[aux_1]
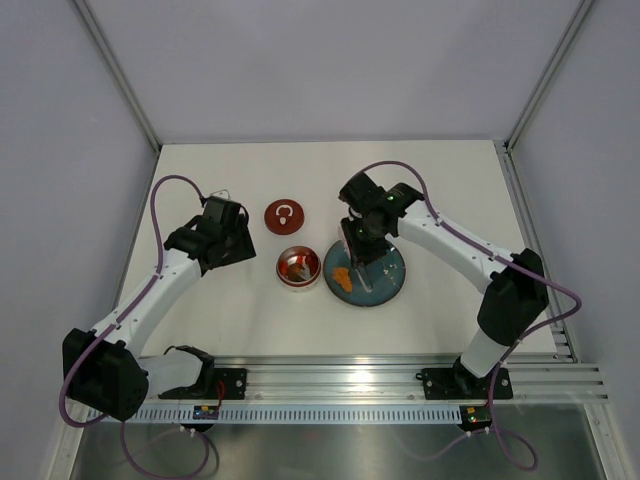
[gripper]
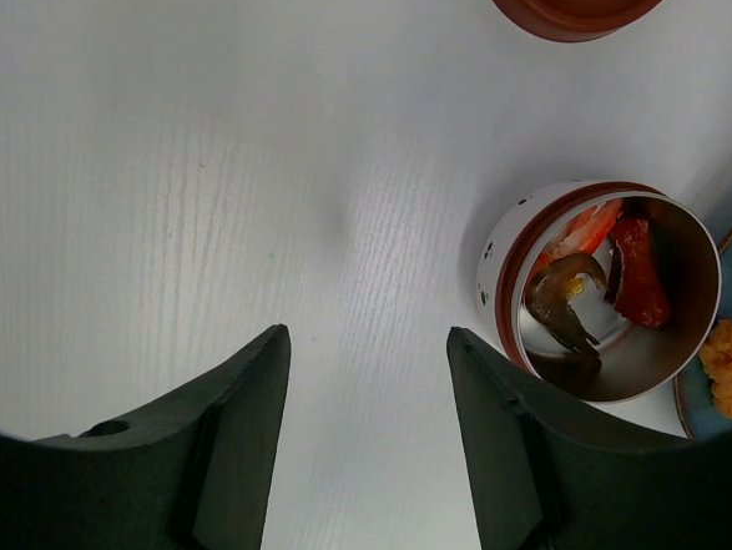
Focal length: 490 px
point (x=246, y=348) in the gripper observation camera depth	125 mm.
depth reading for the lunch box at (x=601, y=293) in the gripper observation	285 mm.
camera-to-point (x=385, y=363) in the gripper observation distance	289 mm.
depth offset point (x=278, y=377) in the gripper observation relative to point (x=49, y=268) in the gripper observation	-119 mm.
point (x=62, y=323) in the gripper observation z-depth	261 mm.
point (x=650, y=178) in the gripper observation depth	280 mm.
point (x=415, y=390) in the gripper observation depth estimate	295 mm.
